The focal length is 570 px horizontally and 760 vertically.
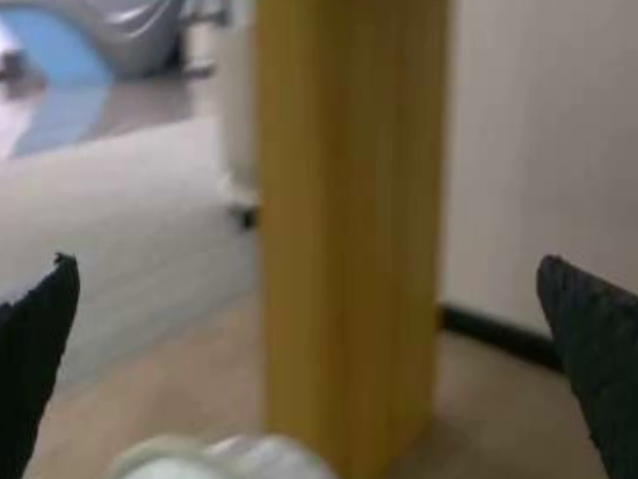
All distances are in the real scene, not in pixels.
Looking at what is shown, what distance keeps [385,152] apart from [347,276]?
0.123 meters

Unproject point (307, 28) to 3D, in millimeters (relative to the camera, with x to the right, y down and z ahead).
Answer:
(-13, -161, 588)

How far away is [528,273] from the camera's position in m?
1.101

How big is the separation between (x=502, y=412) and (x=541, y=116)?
397mm

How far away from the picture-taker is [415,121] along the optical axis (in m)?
0.738

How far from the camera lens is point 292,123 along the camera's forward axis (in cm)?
61.5

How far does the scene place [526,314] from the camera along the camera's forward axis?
112.7 cm

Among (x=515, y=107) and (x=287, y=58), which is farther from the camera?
(x=515, y=107)

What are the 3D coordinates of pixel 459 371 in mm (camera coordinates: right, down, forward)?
(251, 180, 1036)

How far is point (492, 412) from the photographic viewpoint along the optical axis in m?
0.943

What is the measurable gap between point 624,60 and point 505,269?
0.340m

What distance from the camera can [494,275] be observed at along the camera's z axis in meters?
1.156

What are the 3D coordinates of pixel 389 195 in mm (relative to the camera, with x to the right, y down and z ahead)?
(86, -41, 730)

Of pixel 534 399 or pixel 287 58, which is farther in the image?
pixel 534 399

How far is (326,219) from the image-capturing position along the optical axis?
0.653 meters

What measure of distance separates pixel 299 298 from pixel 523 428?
454 mm

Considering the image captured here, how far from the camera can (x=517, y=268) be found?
3.674ft

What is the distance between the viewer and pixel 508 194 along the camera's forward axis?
110.6cm

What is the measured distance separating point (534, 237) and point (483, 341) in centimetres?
17.3

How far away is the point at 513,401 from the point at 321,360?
42.1 centimetres

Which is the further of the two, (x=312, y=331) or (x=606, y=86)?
(x=606, y=86)
